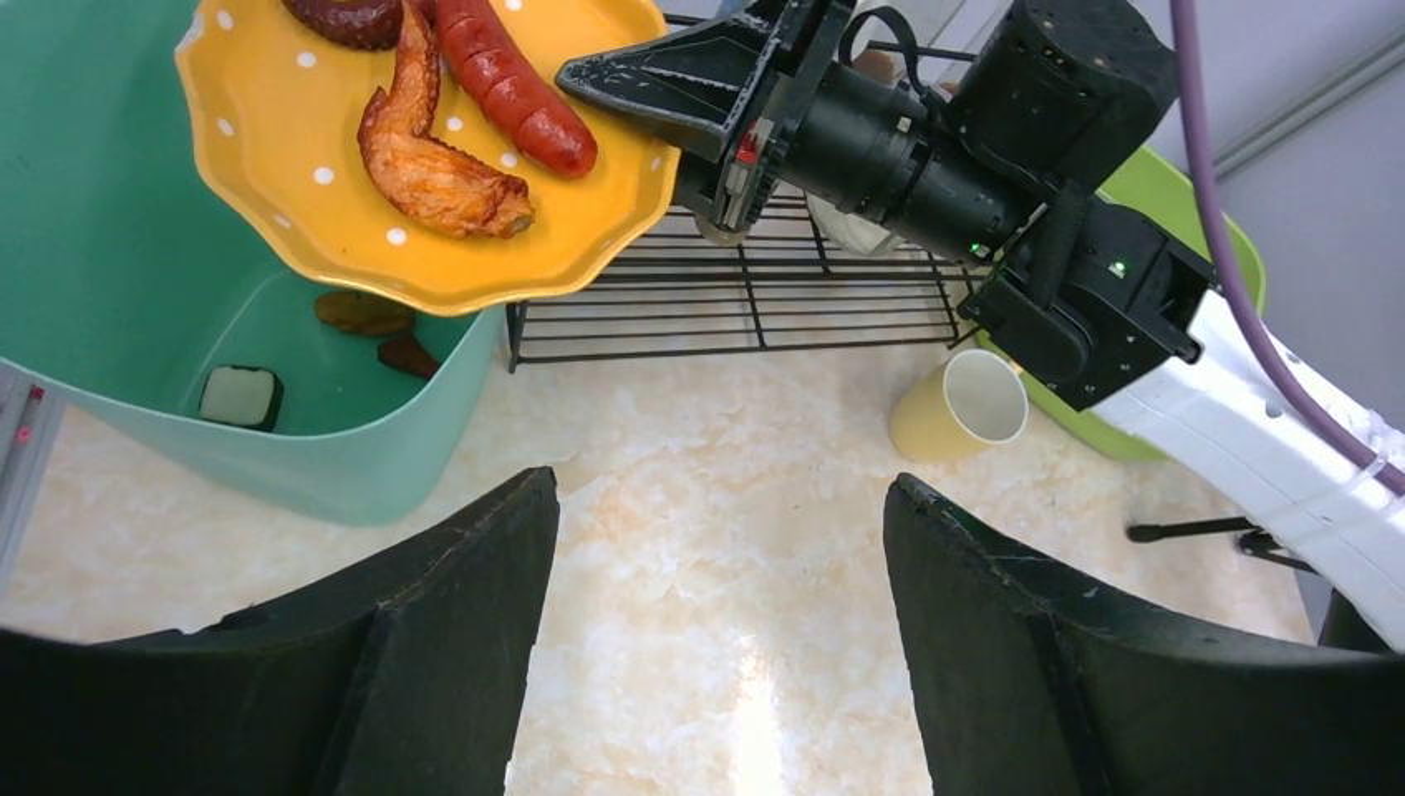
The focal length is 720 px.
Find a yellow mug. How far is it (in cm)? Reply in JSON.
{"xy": [938, 435], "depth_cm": 58.5}
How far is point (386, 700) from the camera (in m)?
0.07
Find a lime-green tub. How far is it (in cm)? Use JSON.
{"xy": [148, 291], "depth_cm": 41.8}
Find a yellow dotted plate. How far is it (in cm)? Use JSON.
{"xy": [280, 87], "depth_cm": 28.0}
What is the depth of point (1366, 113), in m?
0.79
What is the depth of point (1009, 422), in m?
0.58
